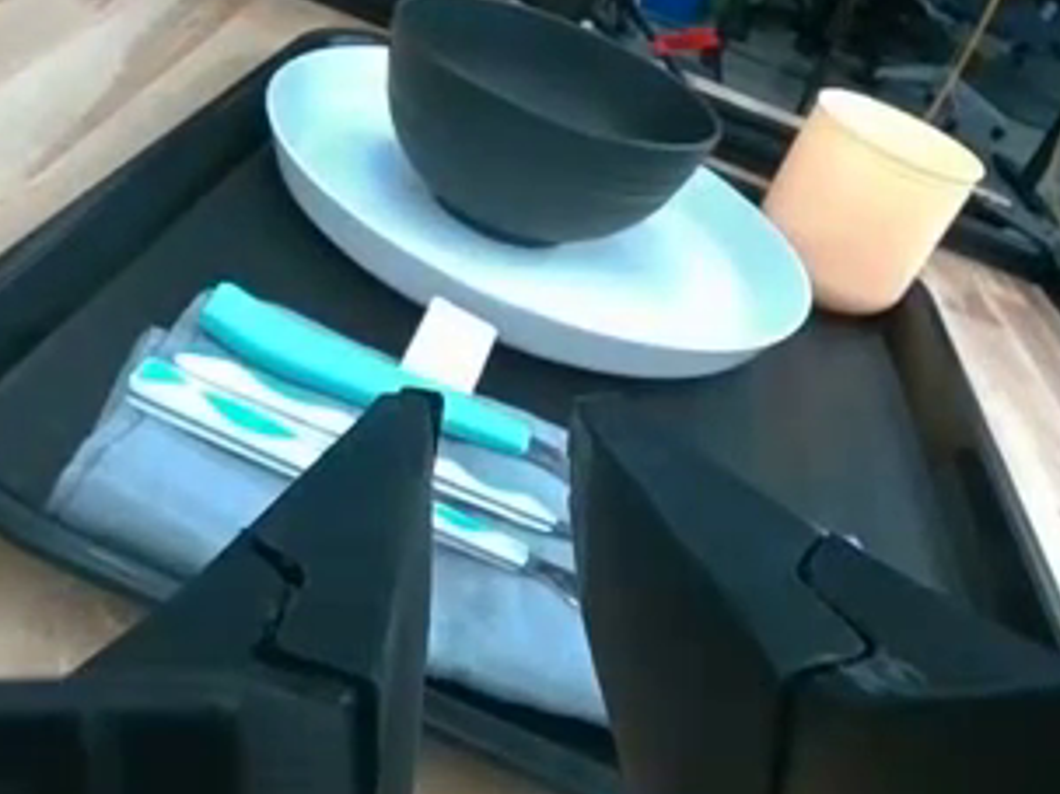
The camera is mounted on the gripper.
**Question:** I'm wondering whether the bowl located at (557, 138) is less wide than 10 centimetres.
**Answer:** nope

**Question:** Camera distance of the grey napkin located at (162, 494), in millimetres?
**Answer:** approx. 288 millimetres

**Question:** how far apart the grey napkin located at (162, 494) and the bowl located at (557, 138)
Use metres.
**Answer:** approx. 0.212 metres

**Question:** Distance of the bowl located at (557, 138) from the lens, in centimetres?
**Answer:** approx. 43.0 centimetres

